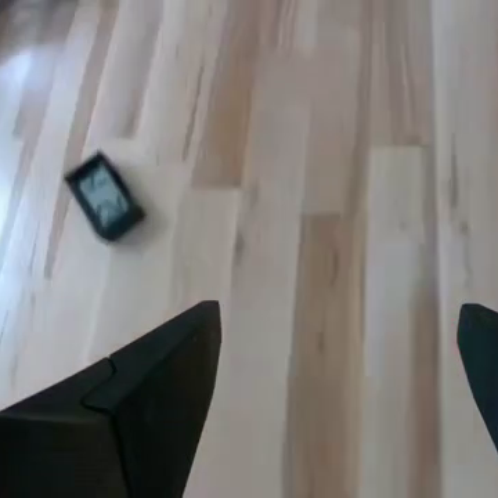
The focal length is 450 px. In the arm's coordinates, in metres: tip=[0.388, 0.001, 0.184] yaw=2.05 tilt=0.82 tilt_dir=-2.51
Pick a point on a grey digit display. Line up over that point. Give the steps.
Grey digit display: at (107, 201)
Spot straight below the gripper: (364, 411)
Offset right in the picture ≈ -0.171 m
Offset up in the picture ≈ 0.142 m
Picture right, in the arm's axes = (cos(yaw), sin(yaw)) = (cos(2.05), sin(2.05)) = (-0.461, 0.887)
Picture up, in the arm's axes = (-sin(yaw), cos(yaw)) = (-0.887, -0.461)
Move = offset right · picture right + offset up · picture up = -0.171 · (-0.461, 0.887) + 0.142 · (-0.887, -0.461) = (-0.047, -0.217) m
Goal = tip + move = (0.388, 0.001) + (-0.047, -0.217) = (0.341, -0.216) m
Length of the move = √((-0.047)² + (-0.217)²) = 0.222 m
Lined up to begin with (within 0.02 m)? 0.222 ≥ 0.02, so no
